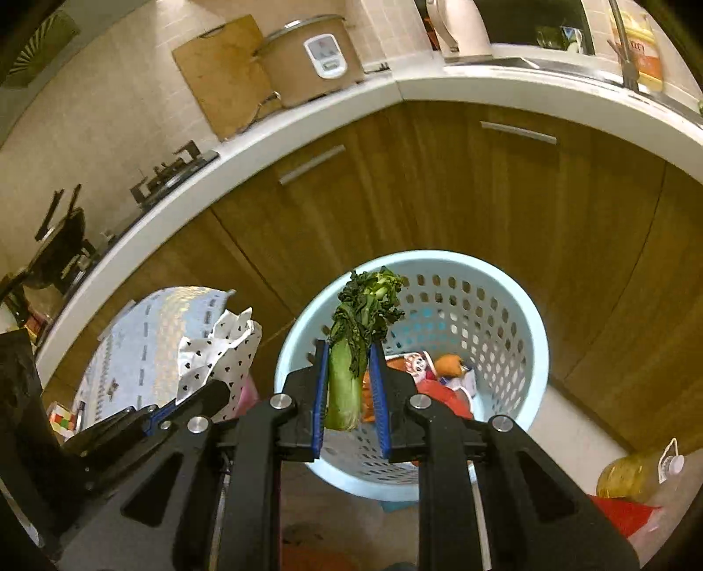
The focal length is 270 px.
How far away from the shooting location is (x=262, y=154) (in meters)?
0.41

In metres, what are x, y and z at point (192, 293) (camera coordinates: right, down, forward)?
(-0.243, 0.011, 0.365)

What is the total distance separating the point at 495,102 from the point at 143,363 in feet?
2.07

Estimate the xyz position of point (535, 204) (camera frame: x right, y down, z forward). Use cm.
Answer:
(33.2, -14.5, 38.6)

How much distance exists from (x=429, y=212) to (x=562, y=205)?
1.286ft

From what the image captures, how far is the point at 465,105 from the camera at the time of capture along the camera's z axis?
37.1cm

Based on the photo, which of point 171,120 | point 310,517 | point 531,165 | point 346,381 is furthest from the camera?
point 171,120

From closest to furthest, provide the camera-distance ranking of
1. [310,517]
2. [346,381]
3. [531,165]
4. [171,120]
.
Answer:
[346,381]
[531,165]
[310,517]
[171,120]

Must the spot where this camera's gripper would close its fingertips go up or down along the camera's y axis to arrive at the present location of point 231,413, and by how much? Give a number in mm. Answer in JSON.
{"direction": "down", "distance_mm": 48}

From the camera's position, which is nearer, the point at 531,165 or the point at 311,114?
the point at 531,165

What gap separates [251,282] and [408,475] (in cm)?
45.3

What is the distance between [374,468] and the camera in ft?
0.76

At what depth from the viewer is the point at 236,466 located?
5.1 cm

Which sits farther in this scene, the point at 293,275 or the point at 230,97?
the point at 230,97

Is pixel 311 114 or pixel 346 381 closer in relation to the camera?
pixel 346 381

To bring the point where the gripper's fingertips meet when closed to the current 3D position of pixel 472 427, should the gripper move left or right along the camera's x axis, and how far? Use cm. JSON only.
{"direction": "right", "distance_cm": 3.7}

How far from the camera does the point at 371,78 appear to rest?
59.9 cm

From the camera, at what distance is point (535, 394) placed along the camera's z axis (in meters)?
0.16

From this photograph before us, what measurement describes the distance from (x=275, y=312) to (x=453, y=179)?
1.654 ft

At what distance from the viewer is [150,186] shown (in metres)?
0.55

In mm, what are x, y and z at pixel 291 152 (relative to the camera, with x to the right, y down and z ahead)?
(-107, -240, 438)

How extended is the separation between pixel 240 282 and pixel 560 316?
2.285ft

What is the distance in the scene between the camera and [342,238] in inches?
23.56

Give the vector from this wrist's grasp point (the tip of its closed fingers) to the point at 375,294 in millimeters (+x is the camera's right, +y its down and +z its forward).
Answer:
(11, -33, 1)

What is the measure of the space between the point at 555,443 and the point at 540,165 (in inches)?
29.59

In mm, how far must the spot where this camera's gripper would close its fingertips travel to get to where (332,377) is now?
18

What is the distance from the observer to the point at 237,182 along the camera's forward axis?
40.9cm
